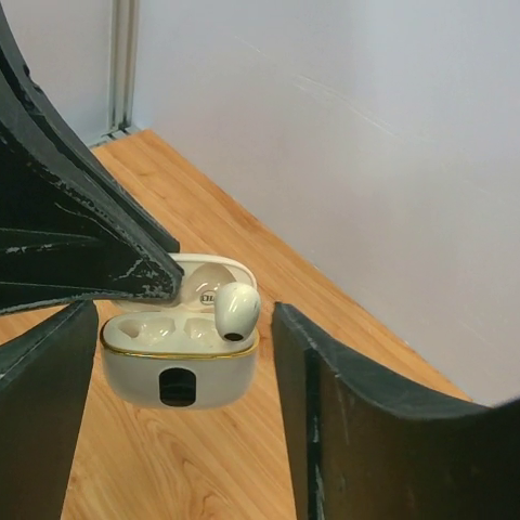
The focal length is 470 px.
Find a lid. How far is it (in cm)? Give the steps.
Pixel: (209, 270)
Edges: (185, 254), (185, 310)
Apparent size = 310 - 254 = 56 px
True size: about 2.0 cm
Distance = focal length * true size / apparent size = 470 * 2.0 / 56 = 16.8 cm
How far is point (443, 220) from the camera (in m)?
0.508
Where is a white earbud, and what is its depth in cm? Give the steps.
Pixel: (237, 300)
Edges: (237, 282), (237, 340)
Apparent size = 340 - 282 = 58 px
True size: about 1.8 cm
Distance = focal length * true size / apparent size = 470 * 1.8 / 58 = 14.6 cm
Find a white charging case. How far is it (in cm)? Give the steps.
Pixel: (174, 367)
Edges: (179, 254), (179, 407)
Apparent size = 407 - 254 = 153 px
True size: about 5.2 cm
Distance = focal length * true size / apparent size = 470 * 5.2 / 153 = 16.0 cm
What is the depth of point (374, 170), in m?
0.544
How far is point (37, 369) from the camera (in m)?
0.096
